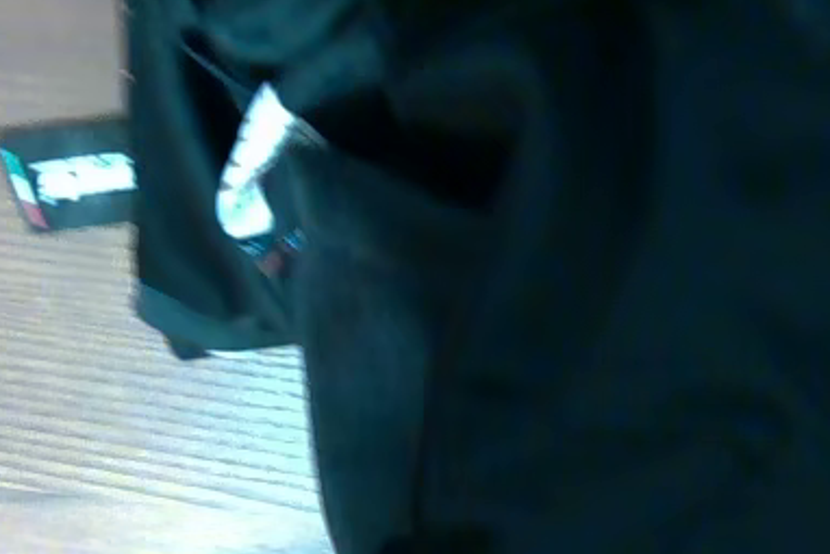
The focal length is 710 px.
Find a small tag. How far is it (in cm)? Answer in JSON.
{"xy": [64, 157], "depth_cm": 19.7}
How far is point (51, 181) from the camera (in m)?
0.201
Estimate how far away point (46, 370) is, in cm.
23.4
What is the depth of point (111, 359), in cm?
23.0
